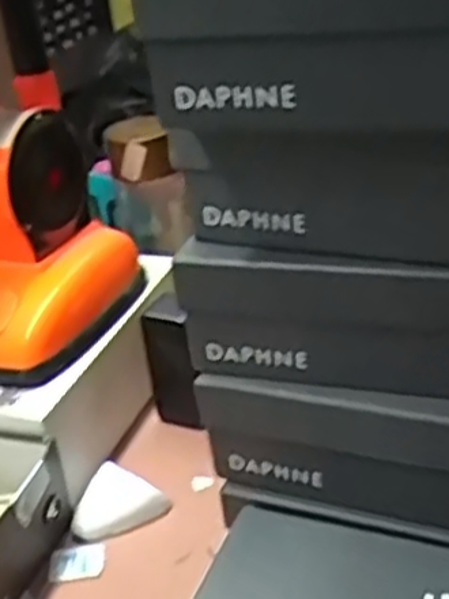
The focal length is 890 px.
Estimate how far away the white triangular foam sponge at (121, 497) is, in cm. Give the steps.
Edge pixels: (125, 468), (84, 542)
Physical span ≈ 7.3 cm
Apparent span = √((125 − 84)² + (542 − 468)²) = 85 px
Distance from the camera = focal length × physical span ÷ apparent span = 890 × 7.3 ÷ 85 = 76.4 cm
